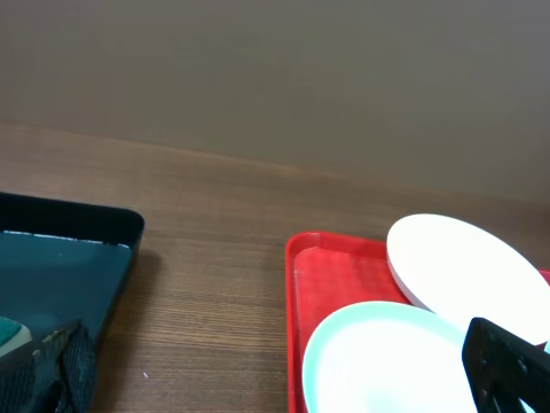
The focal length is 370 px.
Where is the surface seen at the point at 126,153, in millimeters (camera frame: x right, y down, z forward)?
(-219, -79, 551)

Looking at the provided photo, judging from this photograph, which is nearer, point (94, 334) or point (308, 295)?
point (94, 334)

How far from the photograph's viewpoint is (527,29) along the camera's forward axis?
529mm

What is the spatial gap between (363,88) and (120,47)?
35.8cm

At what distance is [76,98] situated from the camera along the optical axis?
557 millimetres

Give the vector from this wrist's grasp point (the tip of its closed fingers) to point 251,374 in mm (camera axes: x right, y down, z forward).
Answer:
(-18, 92, 183)

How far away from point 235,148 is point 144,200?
204 mm

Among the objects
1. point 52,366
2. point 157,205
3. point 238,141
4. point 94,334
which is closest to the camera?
point 52,366

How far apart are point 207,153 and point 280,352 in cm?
38.7

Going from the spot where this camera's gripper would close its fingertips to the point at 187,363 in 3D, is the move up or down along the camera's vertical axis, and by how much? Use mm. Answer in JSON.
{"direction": "down", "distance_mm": 82}

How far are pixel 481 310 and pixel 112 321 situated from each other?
36.2 cm

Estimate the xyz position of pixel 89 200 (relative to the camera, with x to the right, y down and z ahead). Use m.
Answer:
(-0.212, -0.007, 0.428)

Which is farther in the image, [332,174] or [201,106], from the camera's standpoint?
[332,174]

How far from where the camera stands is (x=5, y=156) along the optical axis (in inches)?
18.87

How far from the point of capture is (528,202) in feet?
2.262

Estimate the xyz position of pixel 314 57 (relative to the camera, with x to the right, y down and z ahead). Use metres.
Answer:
(0.058, -0.216, 0.540)

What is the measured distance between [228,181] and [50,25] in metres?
0.320

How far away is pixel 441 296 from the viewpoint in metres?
0.396

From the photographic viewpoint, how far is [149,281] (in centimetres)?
33.9

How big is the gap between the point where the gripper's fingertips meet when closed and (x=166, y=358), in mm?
213

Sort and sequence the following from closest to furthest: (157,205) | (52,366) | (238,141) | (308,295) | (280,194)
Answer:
(52,366)
(308,295)
(157,205)
(280,194)
(238,141)

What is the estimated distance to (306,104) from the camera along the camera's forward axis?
577 millimetres

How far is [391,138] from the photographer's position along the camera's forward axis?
0.611 metres

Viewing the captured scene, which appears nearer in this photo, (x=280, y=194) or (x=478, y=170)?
(x=280, y=194)

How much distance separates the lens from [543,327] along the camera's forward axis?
0.358m

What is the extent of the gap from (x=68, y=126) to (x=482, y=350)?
0.637m

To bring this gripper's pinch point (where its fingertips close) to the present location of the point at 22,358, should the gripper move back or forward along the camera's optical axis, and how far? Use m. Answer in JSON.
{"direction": "back", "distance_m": 0.023}
